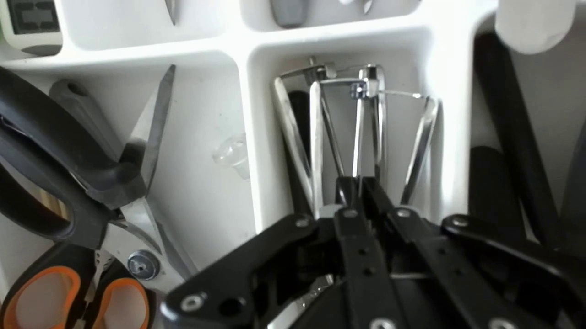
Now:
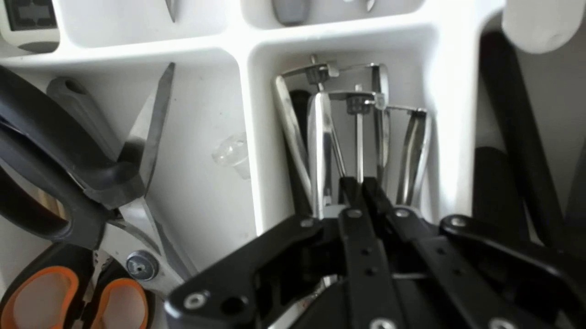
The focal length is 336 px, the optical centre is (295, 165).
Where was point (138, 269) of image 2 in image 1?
[139, 269]
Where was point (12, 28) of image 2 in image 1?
[15, 32]
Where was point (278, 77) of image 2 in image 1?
[277, 79]
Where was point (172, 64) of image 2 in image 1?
[173, 66]
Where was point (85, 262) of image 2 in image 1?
[87, 262]
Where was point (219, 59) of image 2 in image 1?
[219, 61]
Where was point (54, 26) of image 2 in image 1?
[57, 30]
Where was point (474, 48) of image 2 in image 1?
[468, 48]
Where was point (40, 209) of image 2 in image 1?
[42, 210]
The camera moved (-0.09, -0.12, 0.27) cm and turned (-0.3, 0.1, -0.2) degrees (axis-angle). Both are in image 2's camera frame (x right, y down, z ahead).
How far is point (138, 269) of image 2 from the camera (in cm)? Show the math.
Same point in image 1: (139, 269)
Lens distortion: small
With the camera's turn undone = (139, 269) rotated by (0.3, -0.1, 0.2) degrees = (138, 267)
Disparity in y = 267 - 269 = -2 px, too small to triangulate
Depth by eye ≈ 18.8 cm
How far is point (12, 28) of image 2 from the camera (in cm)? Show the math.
Same point in image 1: (15, 32)
Lens distortion: small
With the camera's turn undone = (15, 32) rotated by (0.3, -0.1, 0.2) degrees = (14, 29)
Disparity in x = 14 - 12 = 2 px, too small to triangulate
Depth by eye ≈ 20.3 cm
